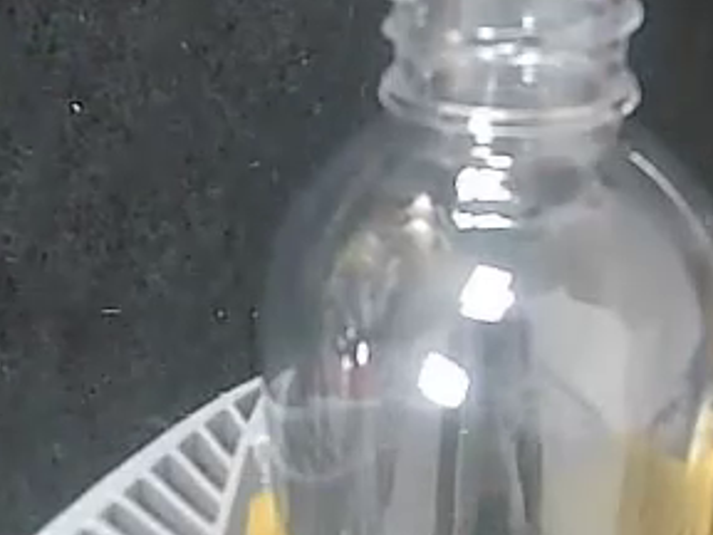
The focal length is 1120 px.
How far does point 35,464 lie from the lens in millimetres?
183

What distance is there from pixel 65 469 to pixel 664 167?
105 mm

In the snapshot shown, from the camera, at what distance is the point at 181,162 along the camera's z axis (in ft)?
0.563

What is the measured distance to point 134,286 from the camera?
17.6 cm

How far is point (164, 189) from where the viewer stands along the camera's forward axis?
173 mm

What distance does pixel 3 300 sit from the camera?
178mm

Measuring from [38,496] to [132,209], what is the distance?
50mm

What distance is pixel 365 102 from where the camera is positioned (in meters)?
0.168

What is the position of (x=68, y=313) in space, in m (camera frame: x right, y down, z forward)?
(-0.045, 0.007, 0.178)

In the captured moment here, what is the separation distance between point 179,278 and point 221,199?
0.046ft

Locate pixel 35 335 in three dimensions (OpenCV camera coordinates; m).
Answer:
(-0.050, 0.011, 0.179)

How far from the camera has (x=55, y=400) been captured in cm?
18.1

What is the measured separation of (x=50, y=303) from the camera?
17.8 centimetres

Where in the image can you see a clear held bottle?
[498, 414]

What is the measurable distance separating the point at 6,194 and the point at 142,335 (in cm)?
2.9
